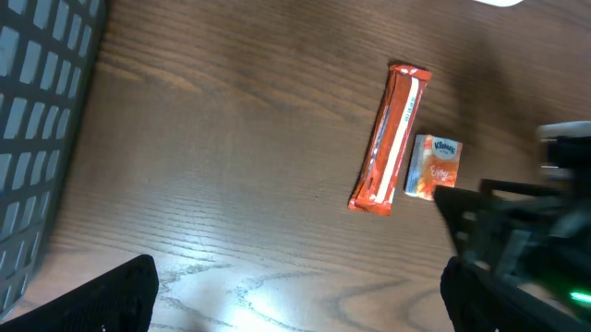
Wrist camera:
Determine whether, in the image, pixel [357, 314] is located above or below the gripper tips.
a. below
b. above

a

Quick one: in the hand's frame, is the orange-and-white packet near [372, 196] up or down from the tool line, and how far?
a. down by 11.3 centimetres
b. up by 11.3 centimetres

a

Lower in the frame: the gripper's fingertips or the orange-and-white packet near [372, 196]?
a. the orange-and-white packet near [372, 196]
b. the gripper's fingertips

b

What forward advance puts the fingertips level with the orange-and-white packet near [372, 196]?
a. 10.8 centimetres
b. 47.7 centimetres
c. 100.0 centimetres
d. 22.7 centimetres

d

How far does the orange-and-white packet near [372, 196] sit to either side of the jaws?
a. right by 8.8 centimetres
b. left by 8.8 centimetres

a

